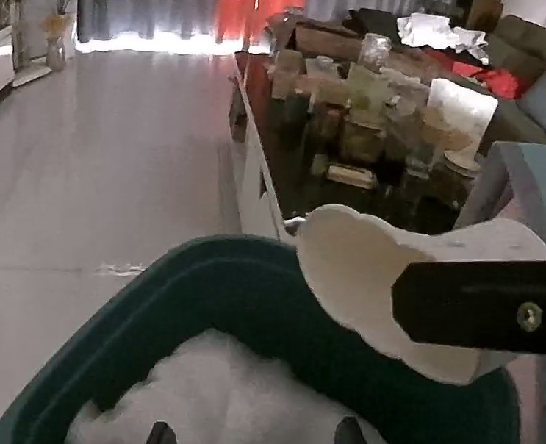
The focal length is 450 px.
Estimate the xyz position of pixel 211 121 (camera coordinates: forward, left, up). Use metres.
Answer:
(2.217, 0.300, 0.509)

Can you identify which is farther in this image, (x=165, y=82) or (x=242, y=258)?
(x=165, y=82)

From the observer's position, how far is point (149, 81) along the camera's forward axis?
2.64 metres

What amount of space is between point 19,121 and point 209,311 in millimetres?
2229

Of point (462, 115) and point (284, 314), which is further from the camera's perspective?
point (462, 115)

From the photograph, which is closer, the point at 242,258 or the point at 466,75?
the point at 242,258

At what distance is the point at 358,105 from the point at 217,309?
0.93 meters

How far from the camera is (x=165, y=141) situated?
1961 millimetres

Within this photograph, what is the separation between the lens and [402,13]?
341.5 cm

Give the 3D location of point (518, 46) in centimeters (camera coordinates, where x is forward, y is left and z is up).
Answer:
(244.0, -153.8, 119.9)

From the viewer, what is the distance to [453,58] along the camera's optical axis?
2.55 metres

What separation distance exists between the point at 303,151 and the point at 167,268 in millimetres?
876

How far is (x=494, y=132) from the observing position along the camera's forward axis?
70.96 inches

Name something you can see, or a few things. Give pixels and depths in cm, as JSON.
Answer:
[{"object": "teal bin", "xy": [73, 400], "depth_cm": 17.2}]

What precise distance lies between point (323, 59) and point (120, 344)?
164.3 centimetres

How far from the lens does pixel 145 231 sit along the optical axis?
1408mm

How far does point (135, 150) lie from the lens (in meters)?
1.86

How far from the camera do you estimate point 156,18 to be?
10.654ft
